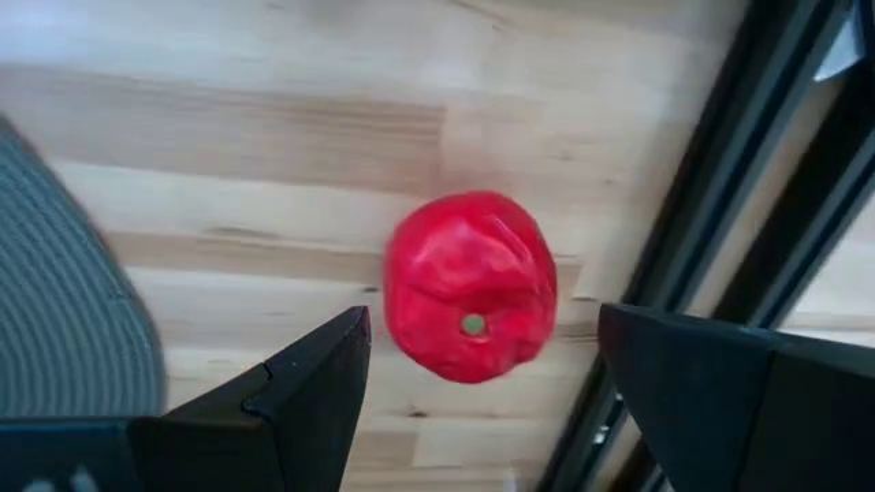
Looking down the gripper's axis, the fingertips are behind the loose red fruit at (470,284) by 2.7 centimetres.
